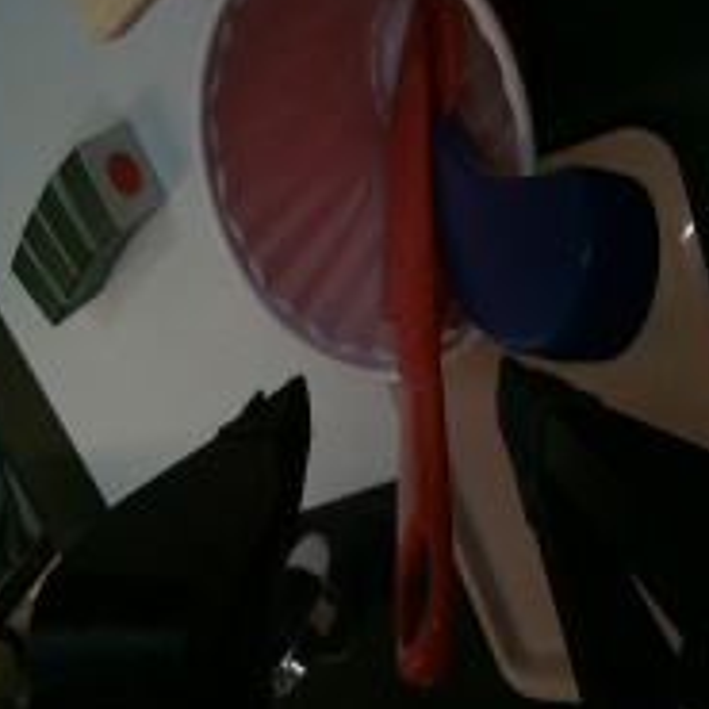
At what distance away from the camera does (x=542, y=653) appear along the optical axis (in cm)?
32.4

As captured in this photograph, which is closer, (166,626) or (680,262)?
(166,626)

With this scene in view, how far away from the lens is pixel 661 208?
21.3cm

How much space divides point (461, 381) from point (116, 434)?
0.25 metres

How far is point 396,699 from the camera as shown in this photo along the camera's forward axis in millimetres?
390

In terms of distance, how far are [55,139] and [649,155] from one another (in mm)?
297

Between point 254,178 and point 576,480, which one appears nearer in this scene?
point 576,480

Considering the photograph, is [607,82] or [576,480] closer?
[576,480]

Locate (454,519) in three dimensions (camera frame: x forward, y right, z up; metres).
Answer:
(0.314, 0.052, -0.064)

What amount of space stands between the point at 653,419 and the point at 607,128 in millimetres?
94

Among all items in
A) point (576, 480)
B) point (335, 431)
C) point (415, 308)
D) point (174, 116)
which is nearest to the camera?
point (576, 480)

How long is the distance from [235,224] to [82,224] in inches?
6.00

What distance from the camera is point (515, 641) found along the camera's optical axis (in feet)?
1.08

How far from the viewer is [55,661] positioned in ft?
0.24

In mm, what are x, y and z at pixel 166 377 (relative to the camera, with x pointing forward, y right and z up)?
(367, -114, -10)

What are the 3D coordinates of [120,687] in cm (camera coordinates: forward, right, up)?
(7.2, -2.7, -2.9)

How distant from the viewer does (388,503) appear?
32.8 centimetres

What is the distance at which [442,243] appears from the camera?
14.7 centimetres

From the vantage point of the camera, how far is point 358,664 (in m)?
0.39

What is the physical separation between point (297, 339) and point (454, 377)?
0.11m

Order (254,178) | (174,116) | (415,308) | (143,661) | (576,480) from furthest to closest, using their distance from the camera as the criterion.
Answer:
(174,116)
(254,178)
(415,308)
(576,480)
(143,661)

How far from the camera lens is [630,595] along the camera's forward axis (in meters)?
0.11

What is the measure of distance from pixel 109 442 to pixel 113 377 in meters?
0.05
